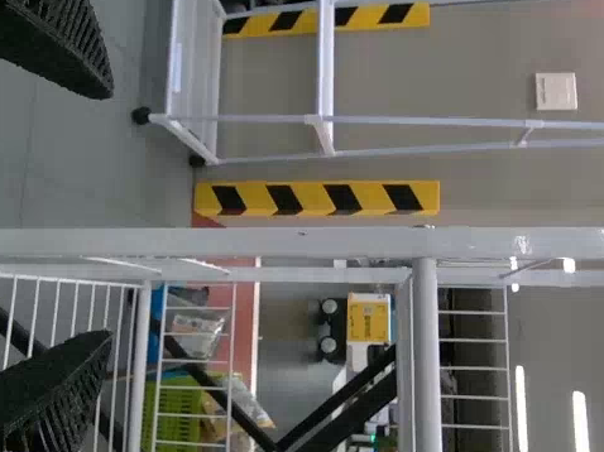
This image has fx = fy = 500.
### Edge to edge, how wide is the square white plate? Answer in a sentence.
The square white plate has a width of 13 centimetres.

### Estimate depth: the square white plate. Answer in a sentence.
The square white plate sits 152 centimetres from the camera.

